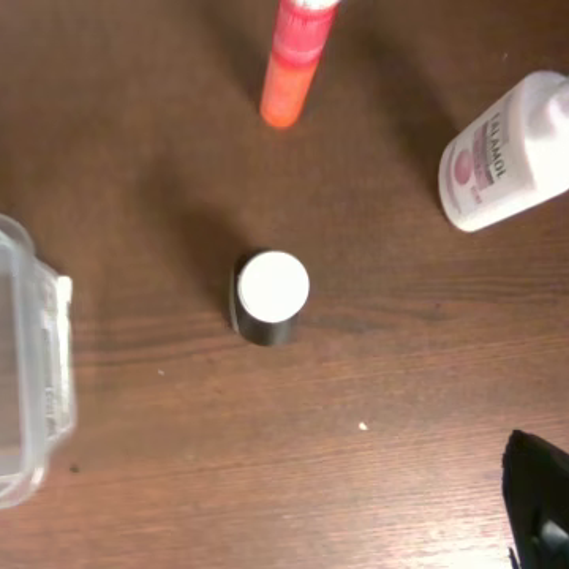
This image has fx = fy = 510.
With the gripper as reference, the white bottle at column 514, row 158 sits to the right.
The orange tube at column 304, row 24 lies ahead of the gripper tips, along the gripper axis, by 19.9 cm.
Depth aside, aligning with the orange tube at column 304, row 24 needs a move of 4.0 cm right and 8.2 cm up.
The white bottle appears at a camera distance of 25.8 cm.
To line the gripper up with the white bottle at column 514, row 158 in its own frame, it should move 15.0 cm right and 2.1 cm up.
